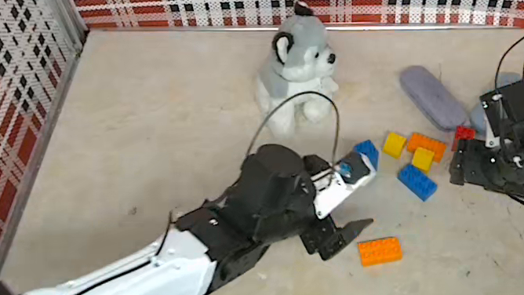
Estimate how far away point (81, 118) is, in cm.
109.8
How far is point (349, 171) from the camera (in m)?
0.694
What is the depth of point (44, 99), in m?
1.151
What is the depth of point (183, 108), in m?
1.117
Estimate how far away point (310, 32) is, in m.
0.953
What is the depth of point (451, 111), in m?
1.061
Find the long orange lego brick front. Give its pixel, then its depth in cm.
(373, 251), 90.6 cm
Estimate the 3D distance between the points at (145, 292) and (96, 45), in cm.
84.3
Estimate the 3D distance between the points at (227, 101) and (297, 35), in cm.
26.4
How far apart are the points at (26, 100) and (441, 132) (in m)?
0.777
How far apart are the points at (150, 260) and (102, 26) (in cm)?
84.3
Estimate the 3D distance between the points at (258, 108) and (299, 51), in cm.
20.6
